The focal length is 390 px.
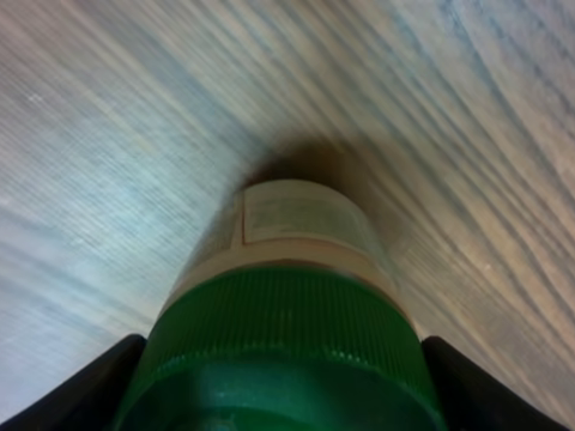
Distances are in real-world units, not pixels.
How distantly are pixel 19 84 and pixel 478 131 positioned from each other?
15.8cm

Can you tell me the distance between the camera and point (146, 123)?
13.7cm

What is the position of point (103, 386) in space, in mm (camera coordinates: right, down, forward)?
(-33, 31, 70)

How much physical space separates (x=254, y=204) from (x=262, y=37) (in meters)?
0.052

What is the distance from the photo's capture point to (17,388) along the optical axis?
0.711 ft

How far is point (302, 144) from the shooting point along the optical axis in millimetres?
135

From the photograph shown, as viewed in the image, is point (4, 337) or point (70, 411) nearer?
point (70, 411)

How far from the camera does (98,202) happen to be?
15.4 centimetres

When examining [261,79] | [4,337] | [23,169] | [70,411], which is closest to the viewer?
[70,411]

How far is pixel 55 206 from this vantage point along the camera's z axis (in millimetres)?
157

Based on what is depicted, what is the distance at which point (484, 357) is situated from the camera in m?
0.174

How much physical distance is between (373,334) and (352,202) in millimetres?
76

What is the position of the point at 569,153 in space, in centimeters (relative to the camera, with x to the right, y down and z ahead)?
(9.4, -2.1, 12.8)

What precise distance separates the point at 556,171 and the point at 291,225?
0.098 m

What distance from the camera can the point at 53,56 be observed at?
129 mm

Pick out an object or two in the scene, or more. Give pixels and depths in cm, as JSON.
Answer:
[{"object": "green ribbed cap", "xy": [291, 323], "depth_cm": 6.6}]

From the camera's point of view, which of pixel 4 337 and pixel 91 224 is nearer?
pixel 91 224

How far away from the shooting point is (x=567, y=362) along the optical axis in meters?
0.171
